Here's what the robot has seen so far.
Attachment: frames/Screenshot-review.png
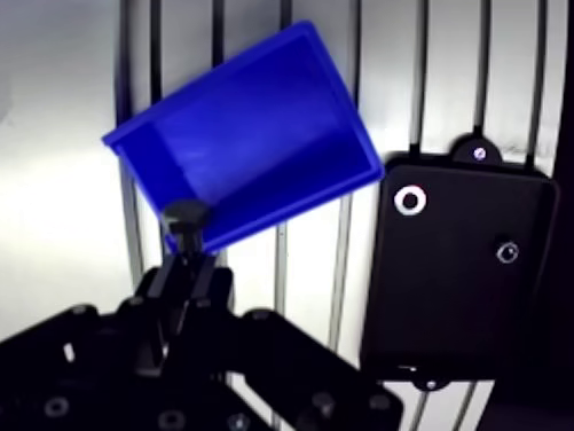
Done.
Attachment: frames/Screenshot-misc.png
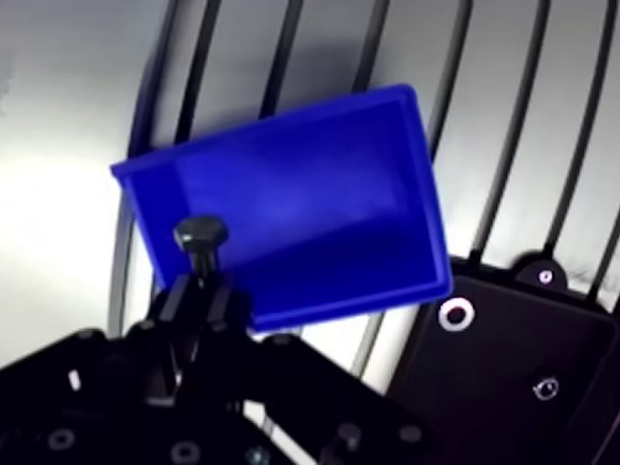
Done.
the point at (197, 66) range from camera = 11.1 inches
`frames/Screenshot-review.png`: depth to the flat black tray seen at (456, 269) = 13.7 inches
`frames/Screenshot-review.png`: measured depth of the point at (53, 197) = 13.7 inches
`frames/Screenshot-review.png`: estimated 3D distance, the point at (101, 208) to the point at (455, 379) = 14.0 inches
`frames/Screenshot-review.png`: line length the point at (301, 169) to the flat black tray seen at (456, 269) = 6.1 inches
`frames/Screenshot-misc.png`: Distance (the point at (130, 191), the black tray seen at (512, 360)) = 10.9 inches
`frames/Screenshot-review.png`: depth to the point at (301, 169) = 12.9 inches
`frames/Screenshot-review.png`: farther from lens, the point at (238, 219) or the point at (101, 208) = the point at (101, 208)
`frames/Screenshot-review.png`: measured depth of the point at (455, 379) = 14.6 inches
